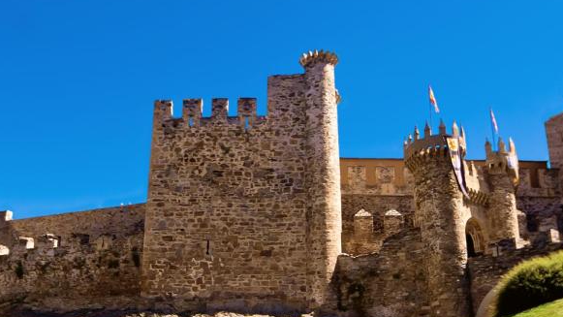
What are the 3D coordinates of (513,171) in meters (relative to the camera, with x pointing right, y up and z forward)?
(11.09, -0.62, 32.29)

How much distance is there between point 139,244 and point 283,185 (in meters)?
7.12

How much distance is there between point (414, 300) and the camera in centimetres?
2610

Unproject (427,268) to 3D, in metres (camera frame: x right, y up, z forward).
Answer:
(5.65, -4.25, 25.79)

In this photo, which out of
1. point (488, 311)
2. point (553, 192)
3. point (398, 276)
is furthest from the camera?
point (553, 192)

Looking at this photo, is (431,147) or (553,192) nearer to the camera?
(431,147)

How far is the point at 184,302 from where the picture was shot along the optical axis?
27775 millimetres

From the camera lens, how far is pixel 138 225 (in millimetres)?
38637

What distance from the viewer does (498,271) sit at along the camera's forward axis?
24.1 m

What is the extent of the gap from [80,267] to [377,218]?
52.6ft

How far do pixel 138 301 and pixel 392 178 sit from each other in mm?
17835

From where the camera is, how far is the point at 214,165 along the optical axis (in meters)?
30.1

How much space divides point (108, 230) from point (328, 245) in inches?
664

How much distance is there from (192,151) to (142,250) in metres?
4.99

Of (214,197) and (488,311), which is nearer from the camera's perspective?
(488,311)

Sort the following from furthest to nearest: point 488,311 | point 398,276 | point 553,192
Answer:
1. point 553,192
2. point 398,276
3. point 488,311

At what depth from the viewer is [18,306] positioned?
30.3m

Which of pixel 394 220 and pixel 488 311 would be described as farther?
pixel 394 220

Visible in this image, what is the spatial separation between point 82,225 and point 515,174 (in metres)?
25.3

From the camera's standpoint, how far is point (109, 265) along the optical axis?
2985 centimetres

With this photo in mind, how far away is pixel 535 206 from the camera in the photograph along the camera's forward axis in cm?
3933

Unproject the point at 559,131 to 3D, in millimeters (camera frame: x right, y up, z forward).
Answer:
(16549, 1590, 40337)

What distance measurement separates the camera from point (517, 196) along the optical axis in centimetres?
3939
